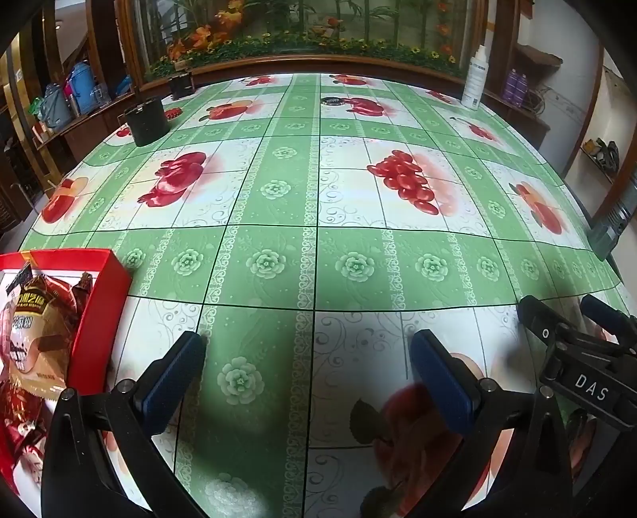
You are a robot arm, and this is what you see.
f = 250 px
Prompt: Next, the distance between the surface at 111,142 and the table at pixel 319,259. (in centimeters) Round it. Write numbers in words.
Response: Forty-two centimetres

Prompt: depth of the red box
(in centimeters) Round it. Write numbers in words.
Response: Ten centimetres

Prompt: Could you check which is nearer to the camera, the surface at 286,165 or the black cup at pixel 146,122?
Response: The surface at 286,165

